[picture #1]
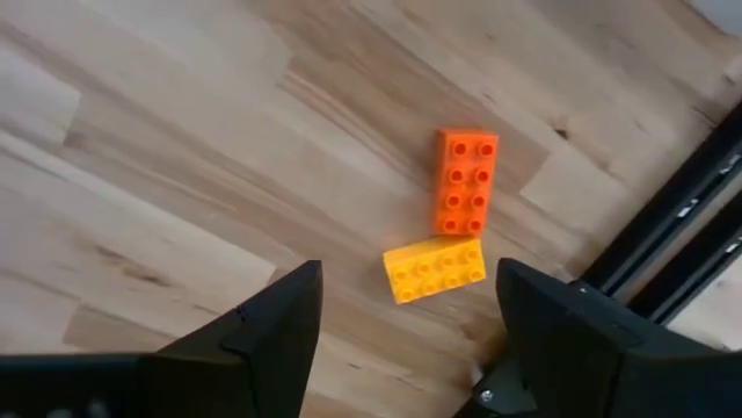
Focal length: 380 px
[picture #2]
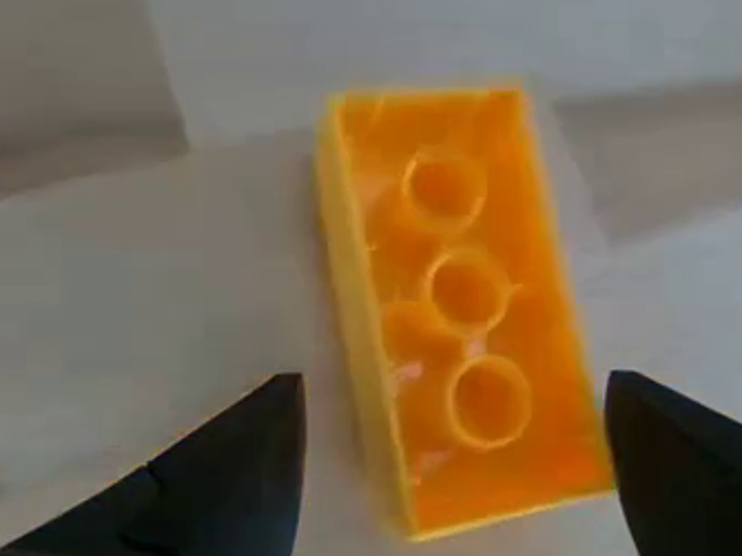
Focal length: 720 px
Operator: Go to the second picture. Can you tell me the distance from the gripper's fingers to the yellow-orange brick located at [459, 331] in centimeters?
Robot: 1.1
